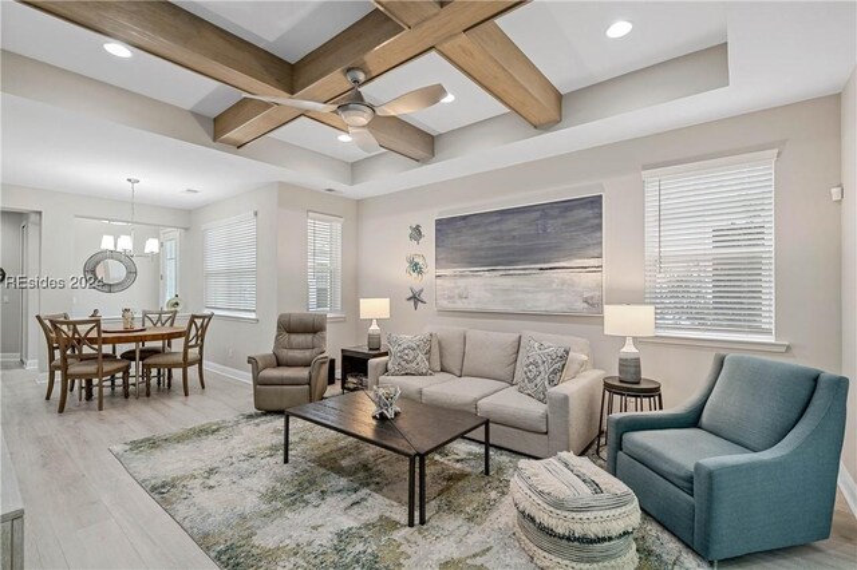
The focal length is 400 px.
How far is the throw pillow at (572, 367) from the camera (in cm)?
337.7
